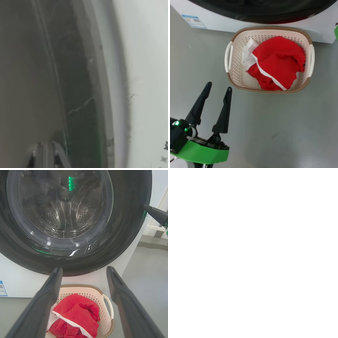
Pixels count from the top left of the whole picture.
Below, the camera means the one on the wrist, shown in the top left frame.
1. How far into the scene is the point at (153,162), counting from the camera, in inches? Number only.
5.7
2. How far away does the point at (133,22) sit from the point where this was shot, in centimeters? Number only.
13.3
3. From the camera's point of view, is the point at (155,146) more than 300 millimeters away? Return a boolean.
false
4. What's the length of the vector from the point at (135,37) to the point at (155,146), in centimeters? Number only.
5.5
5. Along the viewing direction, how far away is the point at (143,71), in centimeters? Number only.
13.8
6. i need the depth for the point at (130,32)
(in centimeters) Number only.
13.5
